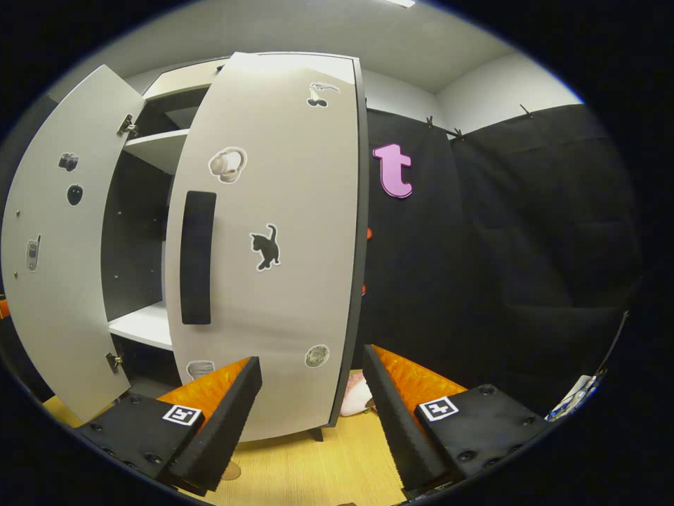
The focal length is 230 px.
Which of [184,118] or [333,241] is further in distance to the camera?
[184,118]

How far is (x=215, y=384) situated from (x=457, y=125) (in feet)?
6.21

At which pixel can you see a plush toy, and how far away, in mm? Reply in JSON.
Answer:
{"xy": [355, 397], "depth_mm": 564}

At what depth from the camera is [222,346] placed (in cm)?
24.2

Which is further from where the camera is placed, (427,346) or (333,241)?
(427,346)

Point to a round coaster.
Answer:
[231, 469]

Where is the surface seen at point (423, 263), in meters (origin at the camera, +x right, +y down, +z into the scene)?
(0.397, 0.050, 0.979)

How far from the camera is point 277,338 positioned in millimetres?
288

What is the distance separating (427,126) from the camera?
108.9 cm

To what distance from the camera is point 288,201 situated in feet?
0.96

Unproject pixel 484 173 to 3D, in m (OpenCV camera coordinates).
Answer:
(0.811, -0.482, 0.953)

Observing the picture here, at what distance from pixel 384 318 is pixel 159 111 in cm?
119.9

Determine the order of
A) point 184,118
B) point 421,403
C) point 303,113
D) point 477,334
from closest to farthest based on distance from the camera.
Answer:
point 421,403
point 303,113
point 184,118
point 477,334

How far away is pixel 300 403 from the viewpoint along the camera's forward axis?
12.35 inches

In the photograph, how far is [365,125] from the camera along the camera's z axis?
36.2 centimetres

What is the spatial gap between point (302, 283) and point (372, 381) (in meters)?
0.21

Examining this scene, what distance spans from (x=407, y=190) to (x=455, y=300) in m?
0.66

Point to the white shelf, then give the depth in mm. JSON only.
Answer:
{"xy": [143, 327], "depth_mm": 331}

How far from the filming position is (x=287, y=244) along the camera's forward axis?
293mm

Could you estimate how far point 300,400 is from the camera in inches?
12.36
